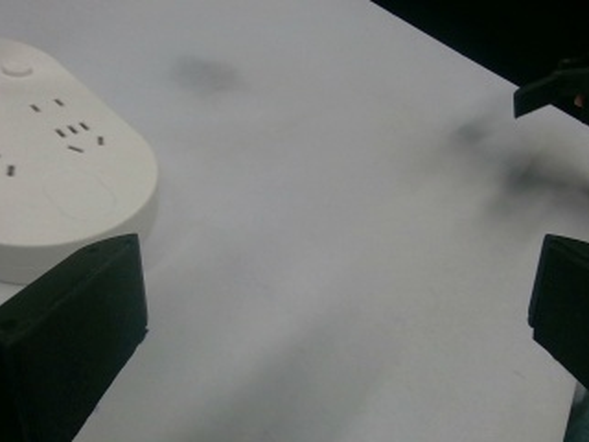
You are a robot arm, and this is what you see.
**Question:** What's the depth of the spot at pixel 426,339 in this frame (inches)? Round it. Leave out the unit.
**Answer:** 9

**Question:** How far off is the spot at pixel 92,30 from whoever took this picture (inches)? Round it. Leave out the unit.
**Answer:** 13

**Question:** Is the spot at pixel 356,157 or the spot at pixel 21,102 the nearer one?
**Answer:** spot at pixel 21,102

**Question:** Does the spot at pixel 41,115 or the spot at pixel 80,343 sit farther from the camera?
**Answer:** spot at pixel 41,115

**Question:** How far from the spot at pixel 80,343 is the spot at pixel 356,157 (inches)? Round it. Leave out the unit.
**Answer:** 11

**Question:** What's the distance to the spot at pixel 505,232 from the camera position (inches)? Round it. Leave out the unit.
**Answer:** 12

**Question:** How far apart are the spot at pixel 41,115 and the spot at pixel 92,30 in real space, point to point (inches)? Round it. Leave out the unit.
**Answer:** 7

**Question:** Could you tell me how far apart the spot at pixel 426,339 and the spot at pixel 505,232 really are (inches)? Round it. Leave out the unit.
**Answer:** 6

